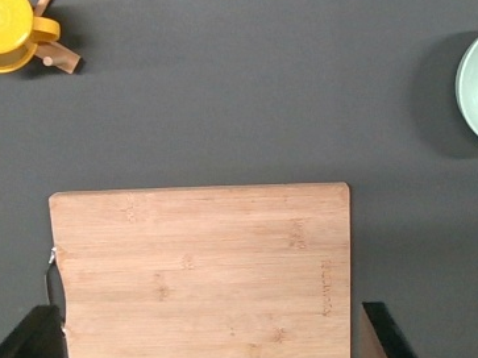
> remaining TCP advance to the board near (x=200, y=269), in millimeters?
The approach depth from the fingertips to the board near (x=200, y=269) is about 401 mm.
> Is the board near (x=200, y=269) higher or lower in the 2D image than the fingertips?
In the 2D image, the board near (x=200, y=269) appears higher than the fingertips.
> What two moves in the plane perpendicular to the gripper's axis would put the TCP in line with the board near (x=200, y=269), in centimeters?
Aligning the claw with the board near (x=200, y=269) in the gripper frame takes 4 cm left and 11 cm down.
